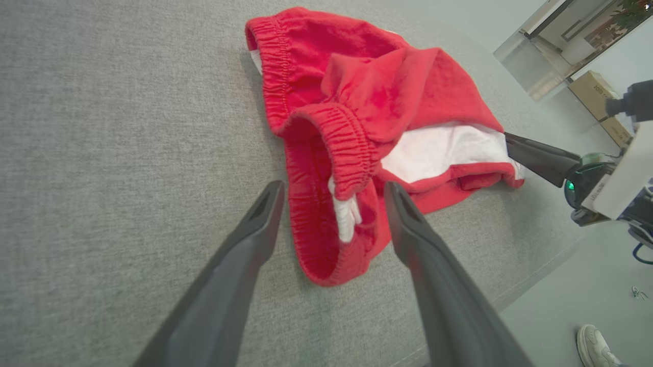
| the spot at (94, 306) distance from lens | 9.0 cm |
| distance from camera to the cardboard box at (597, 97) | 237.3 cm |
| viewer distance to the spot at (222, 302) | 6.2 cm |
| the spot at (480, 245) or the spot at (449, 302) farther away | the spot at (480, 245) |
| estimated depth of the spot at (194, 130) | 13.3 cm |
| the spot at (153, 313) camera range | 9.8 cm |
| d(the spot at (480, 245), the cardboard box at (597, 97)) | 351.5 cm |
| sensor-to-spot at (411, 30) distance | 34.0 cm |
